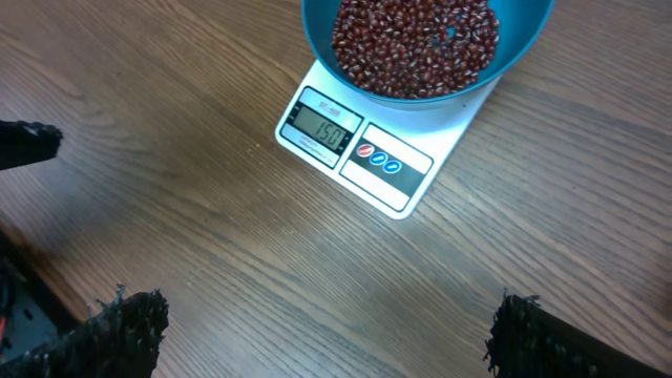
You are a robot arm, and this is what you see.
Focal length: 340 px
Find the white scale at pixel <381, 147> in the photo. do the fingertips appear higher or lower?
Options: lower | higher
lower
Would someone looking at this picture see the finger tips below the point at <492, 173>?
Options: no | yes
yes
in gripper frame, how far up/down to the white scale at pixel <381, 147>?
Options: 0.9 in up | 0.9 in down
0.9 in down
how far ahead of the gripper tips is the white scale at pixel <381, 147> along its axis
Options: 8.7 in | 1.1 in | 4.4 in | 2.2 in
8.7 in
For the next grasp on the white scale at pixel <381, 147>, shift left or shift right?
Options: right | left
right
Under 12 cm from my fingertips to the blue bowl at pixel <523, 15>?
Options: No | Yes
No
